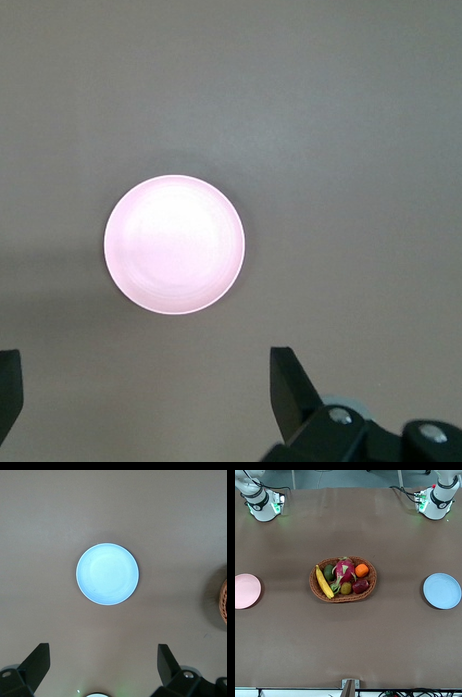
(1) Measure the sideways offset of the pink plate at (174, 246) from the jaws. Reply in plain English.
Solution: 1.5 cm to the right to line up with the pink plate at (174, 246).
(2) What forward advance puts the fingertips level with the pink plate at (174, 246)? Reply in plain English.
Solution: 43.9 cm more.
